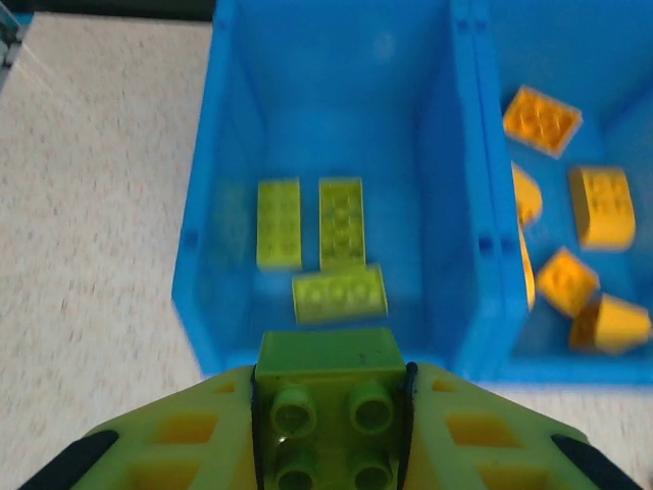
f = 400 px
What's the camera's distance to pixel column 124, row 336, in inches? Tell me briefly.
11.5 inches or so.
How far off is pixel column 551, row 69 from whoever took this picture, in inches? Tell me briefly.
11.3 inches, roughly.
Distance from camera: which is greater, pixel column 4, row 127 or pixel column 615, row 347? Tell me briefly.
Pixel column 4, row 127 is deeper.
Is the camera more than 5 inches away from pixel column 597, row 161? Reply YES or NO.
YES
Range to pixel column 300, row 192, in inches? Tell me briefly.
Maybe 12.5 inches.
